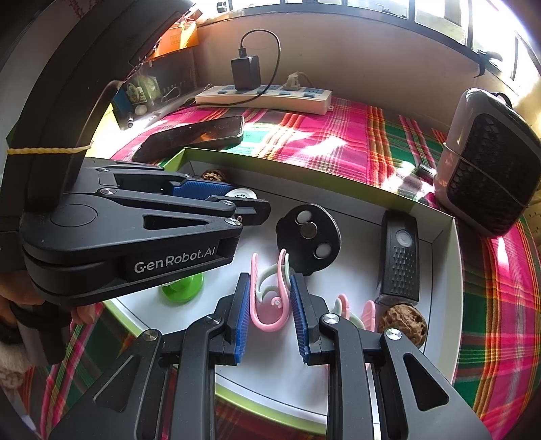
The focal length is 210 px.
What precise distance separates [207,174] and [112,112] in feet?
1.275

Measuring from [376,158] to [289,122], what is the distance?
0.443 ft

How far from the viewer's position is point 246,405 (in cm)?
6.2

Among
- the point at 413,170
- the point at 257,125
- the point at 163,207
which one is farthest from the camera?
the point at 257,125

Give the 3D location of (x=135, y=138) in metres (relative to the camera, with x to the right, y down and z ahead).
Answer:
(-0.248, -0.163, 0.303)

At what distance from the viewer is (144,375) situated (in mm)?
43

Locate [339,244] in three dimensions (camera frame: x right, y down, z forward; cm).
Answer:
(4.3, 1.0, 12.0)

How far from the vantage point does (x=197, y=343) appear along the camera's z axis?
0.063 metres

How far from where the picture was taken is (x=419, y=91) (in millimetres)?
272

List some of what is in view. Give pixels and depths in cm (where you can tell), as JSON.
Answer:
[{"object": "white box", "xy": [446, 271]}, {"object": "pink clip", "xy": [269, 306], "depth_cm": 11.0}]

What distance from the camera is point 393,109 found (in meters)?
0.330

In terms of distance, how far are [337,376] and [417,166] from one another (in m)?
0.263

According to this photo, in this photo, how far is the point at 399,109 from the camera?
0.328 meters

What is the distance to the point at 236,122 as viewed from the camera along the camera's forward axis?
260mm

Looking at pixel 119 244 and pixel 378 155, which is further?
pixel 378 155

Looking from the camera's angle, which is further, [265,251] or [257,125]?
[257,125]

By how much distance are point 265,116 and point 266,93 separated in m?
0.057

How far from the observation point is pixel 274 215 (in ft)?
0.539
